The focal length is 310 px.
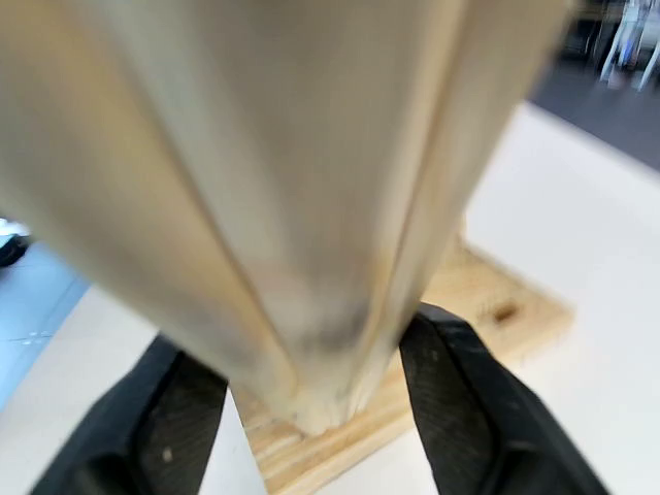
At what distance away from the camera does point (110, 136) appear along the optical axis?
0.230ft

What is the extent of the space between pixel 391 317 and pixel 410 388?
0.017 meters

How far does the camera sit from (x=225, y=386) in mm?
69

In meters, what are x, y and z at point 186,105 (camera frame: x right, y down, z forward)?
(-0.031, -0.038, 0.070)

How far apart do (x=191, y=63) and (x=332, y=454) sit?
139mm

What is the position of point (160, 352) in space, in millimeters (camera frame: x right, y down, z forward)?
(-34, 16, 65)

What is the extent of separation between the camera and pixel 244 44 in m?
0.066

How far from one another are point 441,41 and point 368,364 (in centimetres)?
7.5

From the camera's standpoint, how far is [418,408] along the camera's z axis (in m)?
0.071

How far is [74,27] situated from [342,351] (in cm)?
9.4

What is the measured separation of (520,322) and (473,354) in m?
0.148

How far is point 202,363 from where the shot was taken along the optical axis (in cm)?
6.9

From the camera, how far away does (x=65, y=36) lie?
6.8cm

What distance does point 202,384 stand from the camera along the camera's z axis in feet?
0.225

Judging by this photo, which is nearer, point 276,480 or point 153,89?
point 153,89

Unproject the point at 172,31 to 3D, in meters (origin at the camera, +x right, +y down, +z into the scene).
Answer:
(-0.032, -0.052, 0.066)

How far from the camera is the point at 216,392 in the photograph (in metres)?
0.070

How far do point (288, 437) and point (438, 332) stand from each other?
3.62 inches

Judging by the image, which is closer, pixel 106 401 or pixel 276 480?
pixel 106 401

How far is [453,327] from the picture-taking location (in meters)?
0.069
